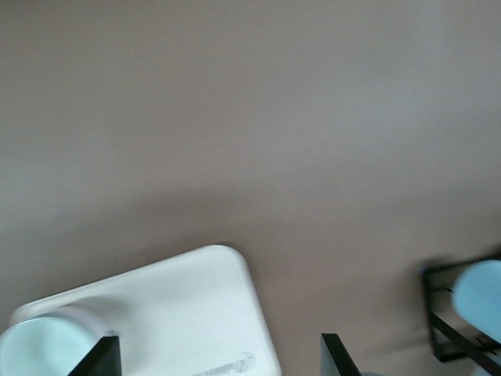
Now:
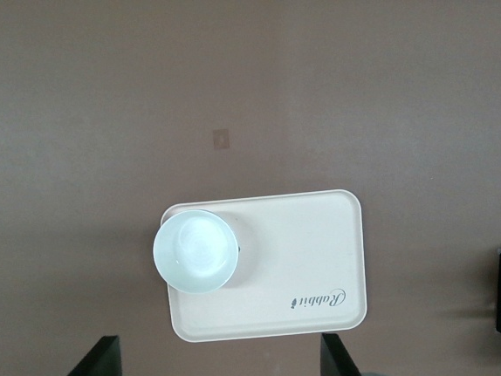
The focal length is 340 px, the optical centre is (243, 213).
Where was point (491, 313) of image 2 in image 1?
[423, 340]
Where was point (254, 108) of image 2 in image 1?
[85, 171]
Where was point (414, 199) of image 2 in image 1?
[305, 233]
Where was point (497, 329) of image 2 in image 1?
[435, 355]
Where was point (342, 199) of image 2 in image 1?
[219, 254]
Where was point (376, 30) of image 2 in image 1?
[207, 40]
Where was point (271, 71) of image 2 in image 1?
[93, 122]
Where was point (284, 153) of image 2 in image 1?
[137, 215]
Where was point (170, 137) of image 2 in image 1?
out of view
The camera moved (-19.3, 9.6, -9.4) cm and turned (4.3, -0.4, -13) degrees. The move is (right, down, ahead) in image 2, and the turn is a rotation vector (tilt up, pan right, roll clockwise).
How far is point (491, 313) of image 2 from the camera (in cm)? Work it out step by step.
In image 1: (423, 340)
Lens distortion: small
Without the rotation = (423, 340) rotated by (-4.3, 0.4, 13) degrees = (395, 410)
Shift in y = 410 - 313 = 97 px
Pixels from centre = 410 - 213 = 197 px
Depth = (focal length * move down - pixels from centre * move ahead) / shift = (340 * 9.6 - 197 * (-9.4)) / 97 = (3264 - (-1851.8)) / 97 = 5115.8 / 97 = 52.7 cm
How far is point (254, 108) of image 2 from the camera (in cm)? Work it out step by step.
In image 1: (85, 171)
Lens distortion: small
Without the rotation = (85, 171) rotated by (-4.3, 0.4, 13) degrees = (100, 163)
Shift in x = 100 - 254 = -154 px
Pixels from centre = 100 - 243 = -143 px
Depth = (focal length * move right - pixels from centre * move ahead) / shift = (340 * (-19.3) - (-143) * (-9.4)) / (-154) = (-6562 - 1344.2) / (-154) = -7906.2 / (-154) = 51.3 cm
